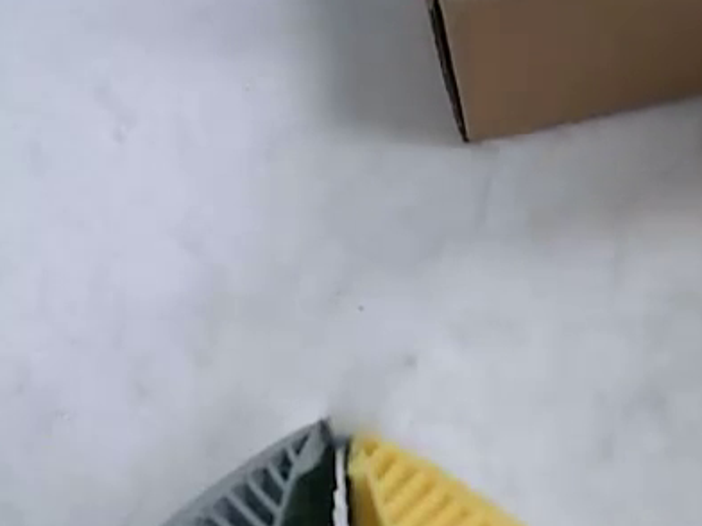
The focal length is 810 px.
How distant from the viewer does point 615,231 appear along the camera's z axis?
0.193 m

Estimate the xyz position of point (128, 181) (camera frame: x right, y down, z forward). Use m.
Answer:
(-0.065, -0.024, 0.240)

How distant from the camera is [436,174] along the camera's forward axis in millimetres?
210

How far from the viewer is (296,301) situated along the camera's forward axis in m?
0.207

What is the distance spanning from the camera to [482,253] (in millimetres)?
199

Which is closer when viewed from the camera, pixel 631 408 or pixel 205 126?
pixel 631 408

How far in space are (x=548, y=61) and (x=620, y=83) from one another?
0.021 meters

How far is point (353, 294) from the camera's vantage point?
0.204 m

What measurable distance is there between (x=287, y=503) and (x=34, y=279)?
0.149 metres

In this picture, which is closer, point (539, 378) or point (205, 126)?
point (539, 378)

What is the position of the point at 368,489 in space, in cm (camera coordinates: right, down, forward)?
(0.3, 3.3, 11.8)

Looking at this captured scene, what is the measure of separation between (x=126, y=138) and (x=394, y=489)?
0.165m

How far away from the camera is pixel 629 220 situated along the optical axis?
0.193 metres

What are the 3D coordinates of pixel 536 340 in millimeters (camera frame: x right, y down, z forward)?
(43, 18, 186)

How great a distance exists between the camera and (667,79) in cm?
20.0

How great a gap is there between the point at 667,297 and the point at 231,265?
0.109 m

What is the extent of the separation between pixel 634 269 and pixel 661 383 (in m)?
0.028

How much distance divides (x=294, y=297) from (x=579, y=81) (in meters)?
0.089

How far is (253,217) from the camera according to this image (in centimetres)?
21.8

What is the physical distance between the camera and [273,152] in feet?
0.739
